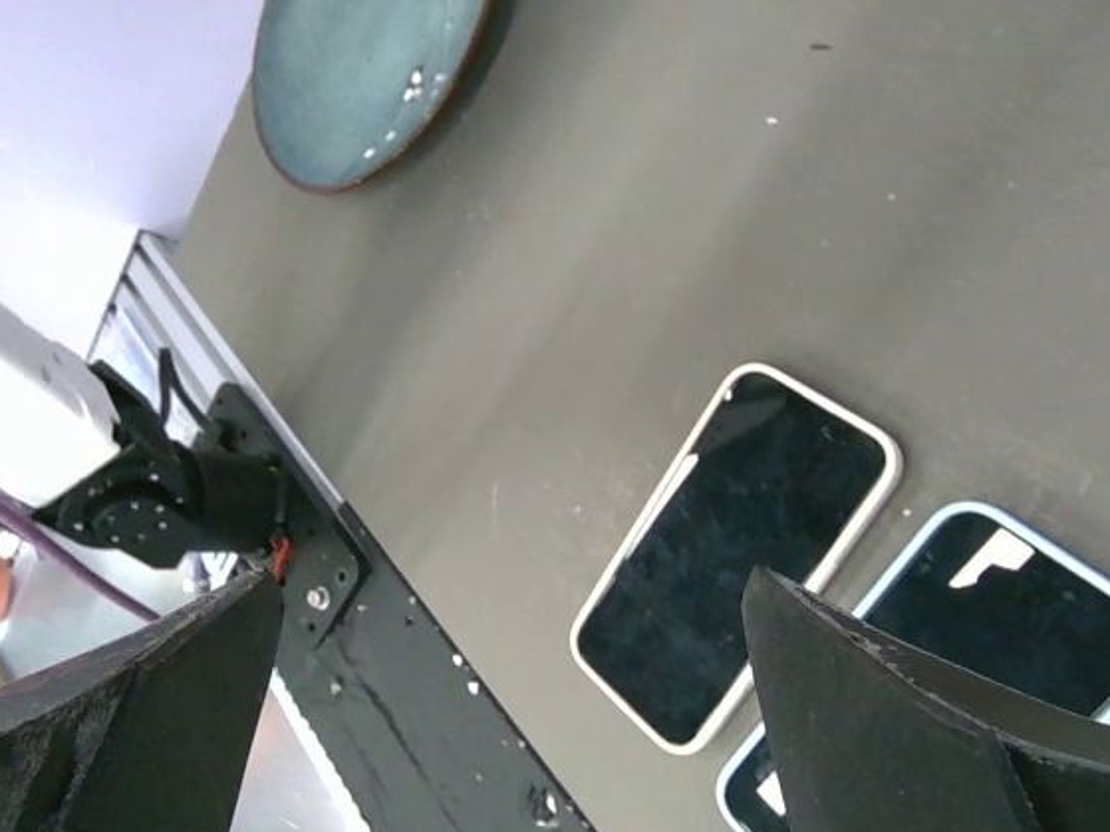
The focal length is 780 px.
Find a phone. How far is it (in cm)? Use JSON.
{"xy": [781, 475], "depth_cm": 29.6}
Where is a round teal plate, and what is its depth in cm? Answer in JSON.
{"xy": [354, 74], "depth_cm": 47.5}
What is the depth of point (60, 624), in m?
0.681
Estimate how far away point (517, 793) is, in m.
0.371
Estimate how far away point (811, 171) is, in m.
0.308
